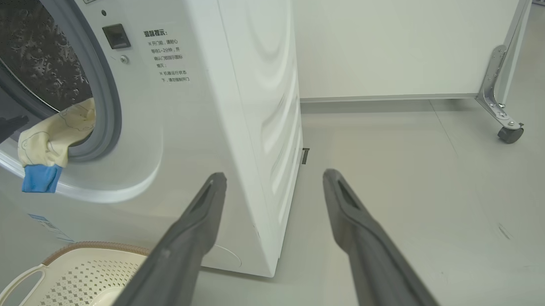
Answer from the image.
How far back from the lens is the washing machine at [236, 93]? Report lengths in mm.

The camera is separated from the washing machine at [236, 93] by 266 millimeters.

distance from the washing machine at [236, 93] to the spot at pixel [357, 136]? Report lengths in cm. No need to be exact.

The segment joining the washing machine at [236, 93] and the spot at pixel [357, 136] has a length of 62 centimeters.

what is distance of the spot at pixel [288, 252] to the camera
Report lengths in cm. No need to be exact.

In camera coordinates, the spot at pixel [288, 252] has a depth of 53 centimeters.

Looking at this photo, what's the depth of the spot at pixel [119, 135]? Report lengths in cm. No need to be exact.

Looking through the camera, the spot at pixel [119, 135] is about 32 centimeters away.

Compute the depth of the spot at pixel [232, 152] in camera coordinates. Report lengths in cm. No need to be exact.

The spot at pixel [232, 152] appears at a camera distance of 27 centimeters.

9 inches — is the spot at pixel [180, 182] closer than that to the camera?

No.

